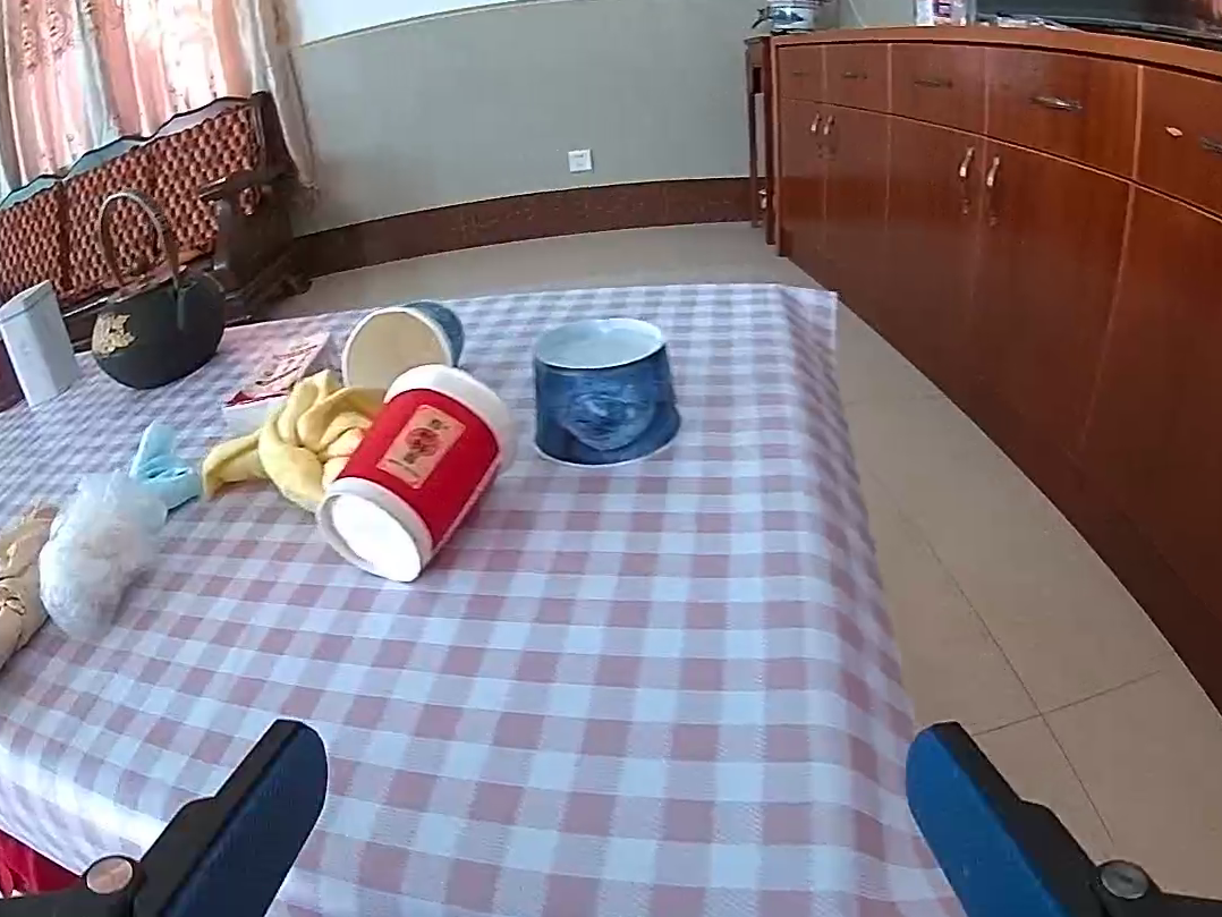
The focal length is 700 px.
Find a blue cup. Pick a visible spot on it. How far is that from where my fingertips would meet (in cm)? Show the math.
Where the fingertips would meet: at (619, 718), depth ≈ 12.9 cm
Blue cup: at (603, 370), depth ≈ 32.8 cm
Forward = object depth − fingertip depth = 32.8 − 12.9 = 19.9 cm
Right of the fingertips ≈ -0.6 cm
Down from the fingertips ≈ -11.1 cm
Straight-line distance = √(forward² + right² + down²) = √(19.9² + (-0.6)² + (-11.1)²) = 22.8 cm
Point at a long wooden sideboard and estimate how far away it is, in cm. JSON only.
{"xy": [1126, 257], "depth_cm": 71.9}
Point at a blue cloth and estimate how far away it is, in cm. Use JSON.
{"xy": [155, 467], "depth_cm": 36.6}
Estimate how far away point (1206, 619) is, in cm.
66.4
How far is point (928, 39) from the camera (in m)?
1.013
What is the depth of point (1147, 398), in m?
0.738
